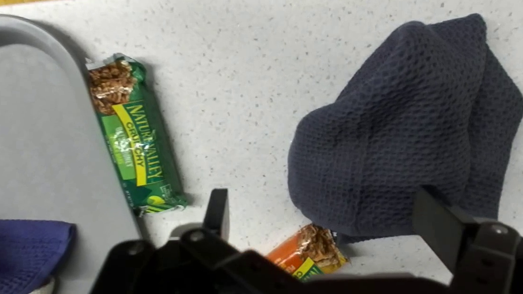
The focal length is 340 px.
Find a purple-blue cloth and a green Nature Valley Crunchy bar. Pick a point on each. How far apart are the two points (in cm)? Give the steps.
Purple-blue cloth: pixel (7, 250), depth: about 31.3 cm
Green Nature Valley Crunchy bar: pixel (128, 114), depth: about 26.4 cm
Difference across the image: about 17.4 cm
Depth difference = 31.3 - 26.4 = 4.9 cm
Total distance = sqrt(difference across the image^2 + depth difference^2) = sqrt(17.4^2 + 4.9^2) = 18.1 cm
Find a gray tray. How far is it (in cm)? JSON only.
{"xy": [32, 166], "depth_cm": 30.0}
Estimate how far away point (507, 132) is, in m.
0.240
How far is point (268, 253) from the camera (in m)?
0.322
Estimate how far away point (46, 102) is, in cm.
28.2
